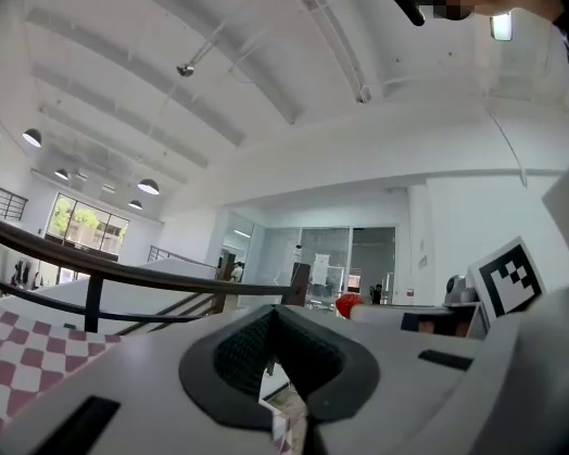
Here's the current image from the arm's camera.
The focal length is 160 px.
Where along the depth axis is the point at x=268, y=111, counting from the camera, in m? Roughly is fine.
approx. 2.58 metres
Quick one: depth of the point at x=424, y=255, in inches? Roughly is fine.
approx. 64 inches
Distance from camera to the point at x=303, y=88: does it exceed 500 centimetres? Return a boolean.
false
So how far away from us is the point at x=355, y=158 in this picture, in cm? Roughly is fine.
approx. 174 centimetres
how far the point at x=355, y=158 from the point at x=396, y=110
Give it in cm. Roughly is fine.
approx. 93 centimetres
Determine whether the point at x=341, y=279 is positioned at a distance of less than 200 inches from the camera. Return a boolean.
true
